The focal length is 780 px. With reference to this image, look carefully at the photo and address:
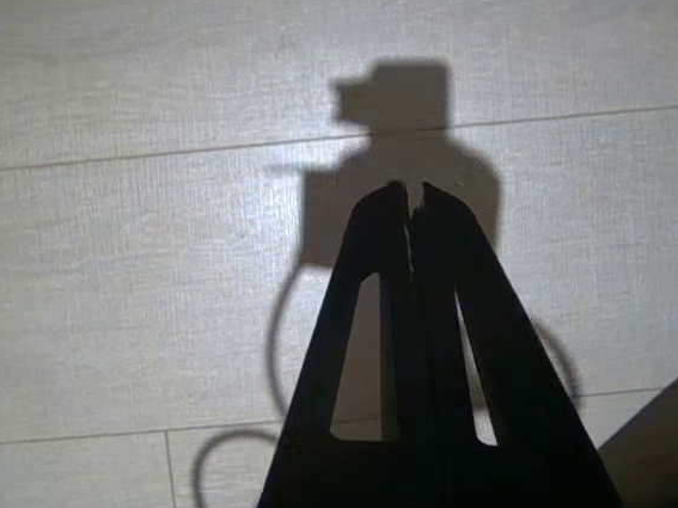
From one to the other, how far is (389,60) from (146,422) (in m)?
0.308

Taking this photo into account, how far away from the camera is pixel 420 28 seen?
52.8 cm

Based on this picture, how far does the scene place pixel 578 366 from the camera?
549 mm

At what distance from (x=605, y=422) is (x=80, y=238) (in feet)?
1.290

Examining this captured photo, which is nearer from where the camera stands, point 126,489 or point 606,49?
point 606,49

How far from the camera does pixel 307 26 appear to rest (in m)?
0.530

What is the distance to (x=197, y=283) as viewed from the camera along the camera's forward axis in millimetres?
549

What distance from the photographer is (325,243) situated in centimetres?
54.6

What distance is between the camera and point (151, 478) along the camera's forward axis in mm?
566

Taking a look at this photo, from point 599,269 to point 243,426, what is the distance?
0.900 ft

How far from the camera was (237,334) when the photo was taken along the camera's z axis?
1.811 feet

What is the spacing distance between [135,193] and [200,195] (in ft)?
0.149

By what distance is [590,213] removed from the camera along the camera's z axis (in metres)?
0.538

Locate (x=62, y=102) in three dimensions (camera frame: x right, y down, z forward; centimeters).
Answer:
(-19.1, -10.5, 53.9)

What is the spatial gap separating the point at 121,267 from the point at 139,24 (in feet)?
0.553

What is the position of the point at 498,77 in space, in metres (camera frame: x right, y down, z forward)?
(0.109, -0.121, 0.530)

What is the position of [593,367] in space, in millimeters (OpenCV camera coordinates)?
(179, 80, 548)

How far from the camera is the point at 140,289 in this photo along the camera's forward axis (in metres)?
0.551

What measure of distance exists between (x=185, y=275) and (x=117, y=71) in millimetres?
149

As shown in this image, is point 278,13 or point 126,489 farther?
point 126,489
